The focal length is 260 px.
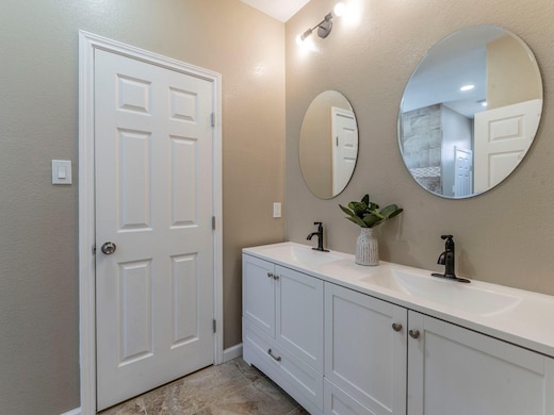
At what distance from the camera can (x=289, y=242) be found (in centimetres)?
228

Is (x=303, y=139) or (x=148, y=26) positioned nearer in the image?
(x=148, y=26)

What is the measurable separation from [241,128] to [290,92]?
0.59 m

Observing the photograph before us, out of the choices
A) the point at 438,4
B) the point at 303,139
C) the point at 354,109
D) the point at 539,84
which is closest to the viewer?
the point at 539,84

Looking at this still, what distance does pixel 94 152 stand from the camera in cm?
137

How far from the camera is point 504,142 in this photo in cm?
121

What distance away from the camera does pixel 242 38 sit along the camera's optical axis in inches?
78.6

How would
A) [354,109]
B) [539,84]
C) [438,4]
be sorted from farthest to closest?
[354,109] → [438,4] → [539,84]

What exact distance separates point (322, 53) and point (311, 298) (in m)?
1.73

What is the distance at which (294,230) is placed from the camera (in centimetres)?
224

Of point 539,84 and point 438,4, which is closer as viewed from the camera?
point 539,84

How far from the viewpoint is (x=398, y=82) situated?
1.55 meters

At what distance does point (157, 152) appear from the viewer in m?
1.59

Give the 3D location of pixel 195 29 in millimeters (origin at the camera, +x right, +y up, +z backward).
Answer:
(-574, 1240, -1758)

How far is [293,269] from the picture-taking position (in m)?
1.51

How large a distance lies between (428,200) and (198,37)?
180cm

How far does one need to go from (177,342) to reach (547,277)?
1.93 m

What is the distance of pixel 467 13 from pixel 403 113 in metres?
0.48

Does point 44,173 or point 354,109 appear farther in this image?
point 354,109

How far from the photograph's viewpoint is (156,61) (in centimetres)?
158

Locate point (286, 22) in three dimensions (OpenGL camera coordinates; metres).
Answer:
(0.06, 1.60, -2.26)

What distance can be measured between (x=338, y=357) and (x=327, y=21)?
6.92 feet

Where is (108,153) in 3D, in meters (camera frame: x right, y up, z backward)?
(-0.97, 0.31, -1.41)
